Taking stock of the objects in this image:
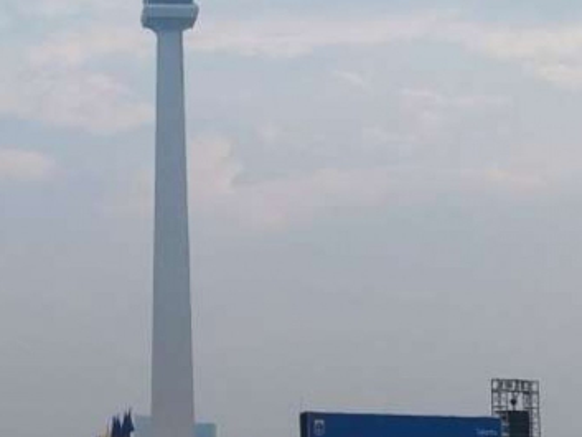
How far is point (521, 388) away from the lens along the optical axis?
1754 inches

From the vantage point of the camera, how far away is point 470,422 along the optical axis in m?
40.2

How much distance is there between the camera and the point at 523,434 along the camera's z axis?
1698 inches

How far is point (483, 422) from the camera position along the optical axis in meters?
40.4

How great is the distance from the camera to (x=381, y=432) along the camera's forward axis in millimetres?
39042

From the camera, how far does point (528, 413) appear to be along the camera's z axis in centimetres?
4358

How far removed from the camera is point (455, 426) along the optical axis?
3996 centimetres
